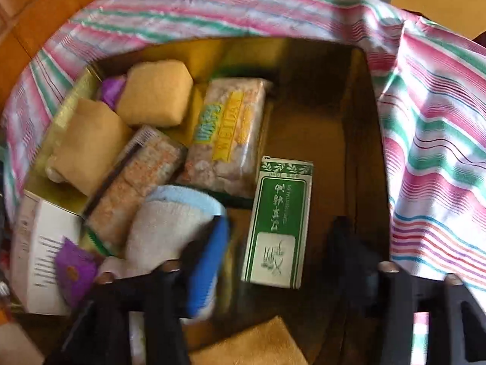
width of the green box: 29 millimetres.
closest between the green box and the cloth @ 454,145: The green box.
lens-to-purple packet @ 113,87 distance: 174 millimetres.
